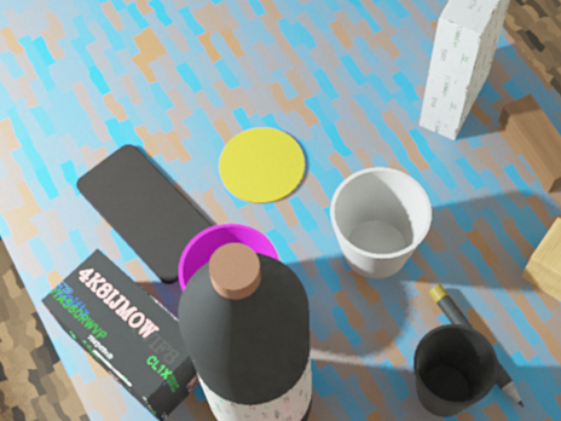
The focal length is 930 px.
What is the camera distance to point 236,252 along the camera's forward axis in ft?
1.82

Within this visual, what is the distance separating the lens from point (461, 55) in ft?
2.69

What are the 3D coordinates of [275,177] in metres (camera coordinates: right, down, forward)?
(-0.005, -0.033, 0.926)

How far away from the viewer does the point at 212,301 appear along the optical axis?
0.58 meters

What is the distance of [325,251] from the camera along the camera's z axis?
35.17 inches

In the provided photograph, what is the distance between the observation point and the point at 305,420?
0.81 metres

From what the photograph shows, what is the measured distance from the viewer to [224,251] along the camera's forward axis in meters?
0.56

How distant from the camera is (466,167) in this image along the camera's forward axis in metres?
0.93

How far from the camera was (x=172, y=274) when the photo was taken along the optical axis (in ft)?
2.89

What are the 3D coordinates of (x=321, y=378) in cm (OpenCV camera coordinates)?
(3.7, 15.2, 83.8)

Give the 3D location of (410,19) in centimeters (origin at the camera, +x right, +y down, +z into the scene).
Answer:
(14.1, -20.7, 101.1)

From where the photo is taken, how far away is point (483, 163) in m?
0.93
